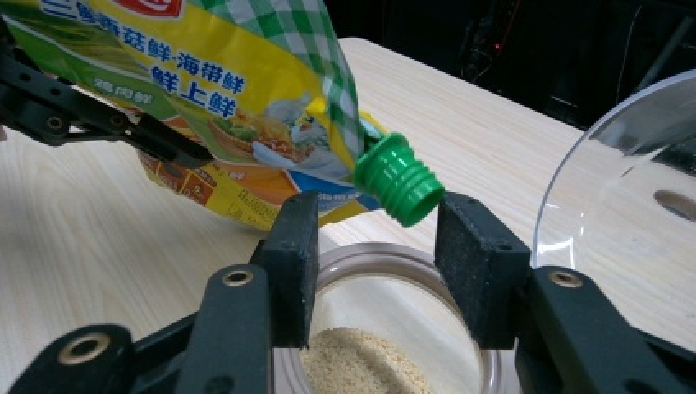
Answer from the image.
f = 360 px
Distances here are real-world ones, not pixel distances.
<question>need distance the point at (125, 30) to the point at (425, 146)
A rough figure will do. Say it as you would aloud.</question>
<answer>Thirty-two centimetres</answer>
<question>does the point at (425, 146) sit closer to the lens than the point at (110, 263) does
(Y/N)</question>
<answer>N</answer>
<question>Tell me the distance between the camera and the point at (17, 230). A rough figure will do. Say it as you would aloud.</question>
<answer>Twenty-four centimetres</answer>
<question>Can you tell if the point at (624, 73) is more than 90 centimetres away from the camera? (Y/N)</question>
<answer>Y</answer>
